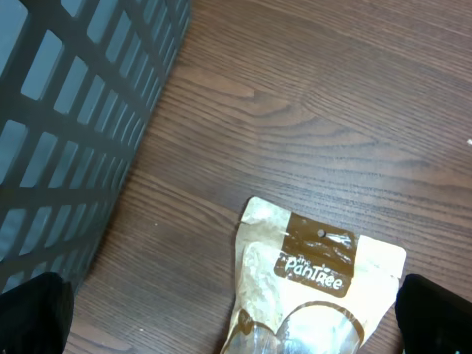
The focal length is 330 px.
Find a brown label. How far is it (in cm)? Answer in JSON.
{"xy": [316, 261], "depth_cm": 30.1}
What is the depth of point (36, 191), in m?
0.16
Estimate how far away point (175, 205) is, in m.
0.33
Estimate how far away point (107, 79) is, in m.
0.19
